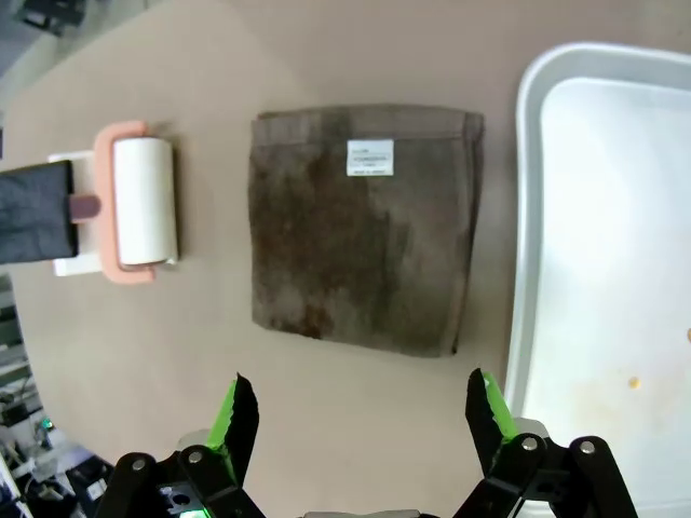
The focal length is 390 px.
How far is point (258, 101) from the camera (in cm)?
28.6
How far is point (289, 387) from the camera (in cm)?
32.0
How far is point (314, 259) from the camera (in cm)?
27.8
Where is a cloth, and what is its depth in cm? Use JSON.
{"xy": [366, 227], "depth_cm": 25.9}
